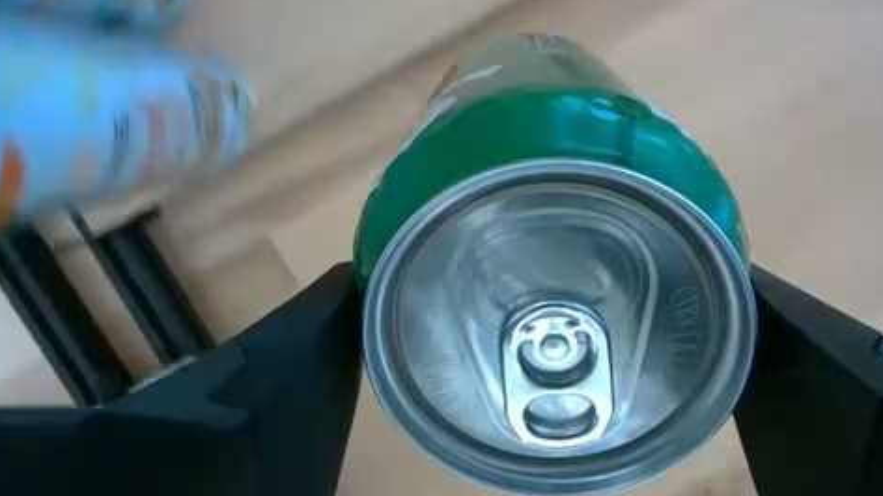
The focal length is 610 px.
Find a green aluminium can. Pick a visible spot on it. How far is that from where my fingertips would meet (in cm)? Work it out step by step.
Where the fingertips would meet: pixel (518, 289), depth ≈ 11.0 cm
Green aluminium can: pixel (551, 243), depth ≈ 8.2 cm
Forward = object depth − fingertip depth = 8.2 − 11.0 = -2.8 cm
Right of the fingertips ≈ 0.2 cm
Down from the fingertips ≈ -1.1 cm
Straight-line distance = √(forward² + right² + down²) = √((-2.8)² + 0.2² + (-1.1)²) = 3.0 cm
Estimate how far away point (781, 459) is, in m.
0.07
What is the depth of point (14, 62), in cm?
14.0
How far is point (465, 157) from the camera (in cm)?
8.2
